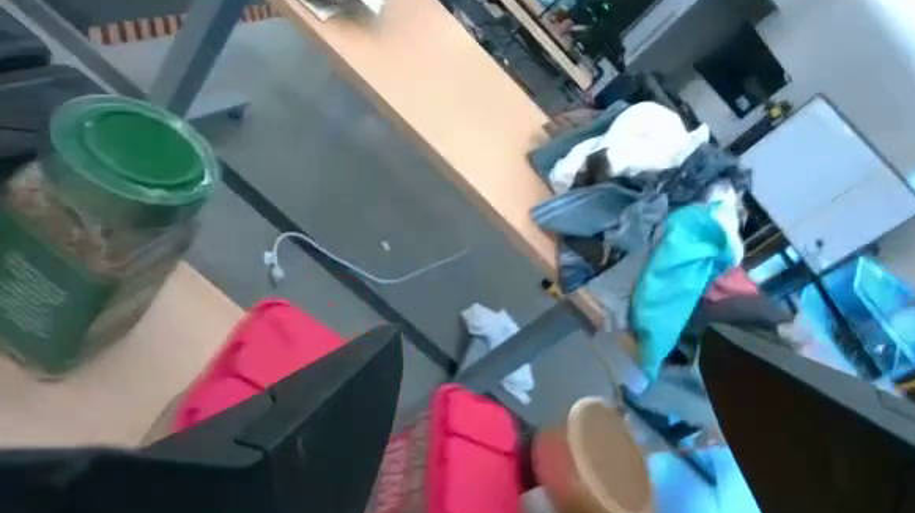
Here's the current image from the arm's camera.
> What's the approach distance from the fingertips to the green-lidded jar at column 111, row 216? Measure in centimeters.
4.9 cm
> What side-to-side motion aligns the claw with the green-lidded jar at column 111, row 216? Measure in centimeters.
12.7 cm left
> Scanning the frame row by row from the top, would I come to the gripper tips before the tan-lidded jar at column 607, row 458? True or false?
true
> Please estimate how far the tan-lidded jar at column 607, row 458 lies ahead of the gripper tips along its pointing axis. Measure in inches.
3.5 in
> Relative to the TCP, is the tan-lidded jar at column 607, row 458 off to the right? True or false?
true
